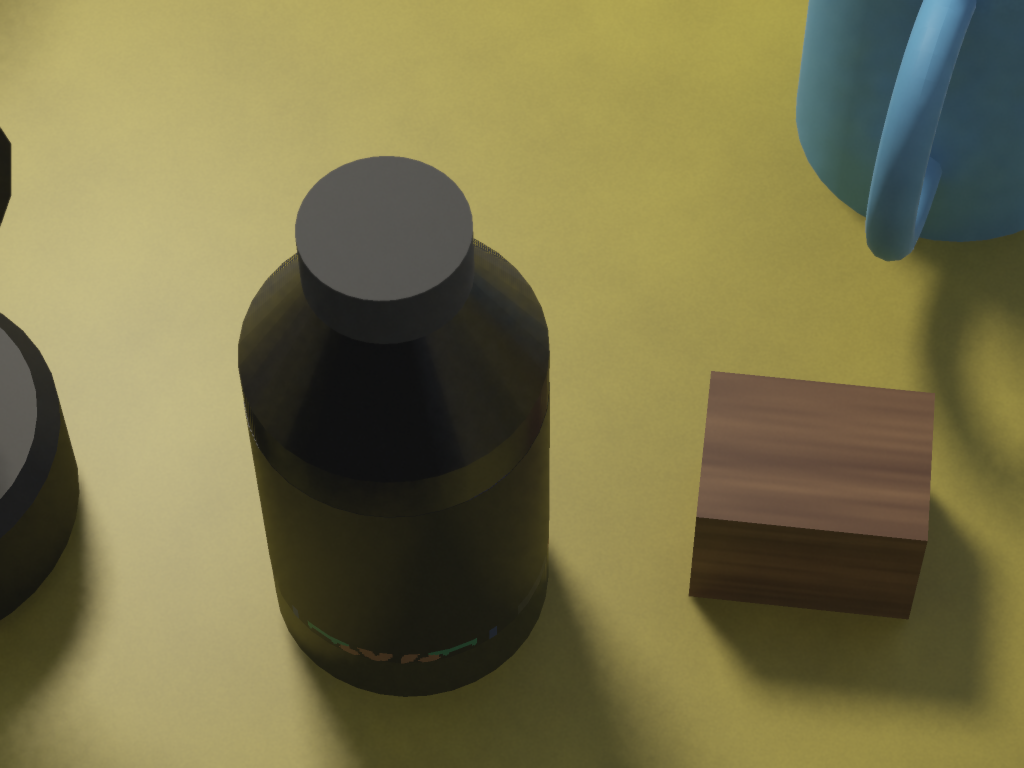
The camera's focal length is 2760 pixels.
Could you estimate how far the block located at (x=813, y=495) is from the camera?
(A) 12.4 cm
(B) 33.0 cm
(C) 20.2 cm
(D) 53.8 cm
(D)

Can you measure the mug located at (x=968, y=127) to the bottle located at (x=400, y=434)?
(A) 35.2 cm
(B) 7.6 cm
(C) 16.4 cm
(C)

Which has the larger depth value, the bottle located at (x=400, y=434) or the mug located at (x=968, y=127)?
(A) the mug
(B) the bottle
(A)

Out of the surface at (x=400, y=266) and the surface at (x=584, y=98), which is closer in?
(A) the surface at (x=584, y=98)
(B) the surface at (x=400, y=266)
(B)

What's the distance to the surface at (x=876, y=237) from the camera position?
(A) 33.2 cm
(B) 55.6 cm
(B)

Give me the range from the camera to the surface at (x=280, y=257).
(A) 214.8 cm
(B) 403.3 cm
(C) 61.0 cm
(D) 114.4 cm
(C)

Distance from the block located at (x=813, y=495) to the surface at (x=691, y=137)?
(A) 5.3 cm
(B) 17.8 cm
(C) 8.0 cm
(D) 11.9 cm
(D)

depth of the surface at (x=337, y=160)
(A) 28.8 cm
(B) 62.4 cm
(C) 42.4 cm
(B)

